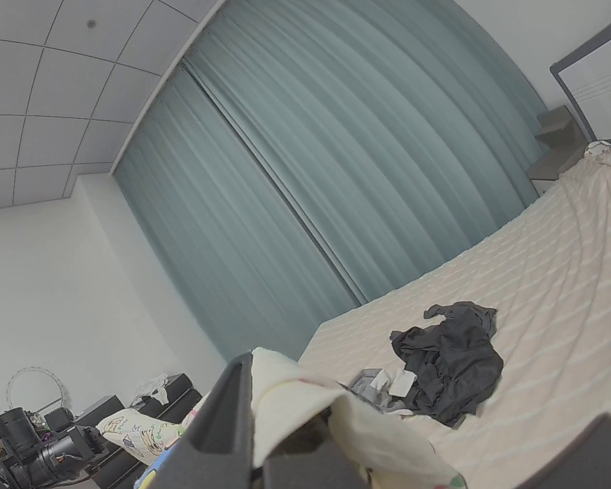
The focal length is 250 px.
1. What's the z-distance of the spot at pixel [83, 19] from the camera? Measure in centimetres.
roughly 82 centimetres
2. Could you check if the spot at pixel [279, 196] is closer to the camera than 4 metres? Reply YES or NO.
YES
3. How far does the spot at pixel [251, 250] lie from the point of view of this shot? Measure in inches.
roughly 79 inches
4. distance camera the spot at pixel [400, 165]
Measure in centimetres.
roughly 152 centimetres
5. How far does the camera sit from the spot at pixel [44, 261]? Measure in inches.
roughly 63 inches
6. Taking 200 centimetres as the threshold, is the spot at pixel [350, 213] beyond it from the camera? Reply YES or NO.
NO
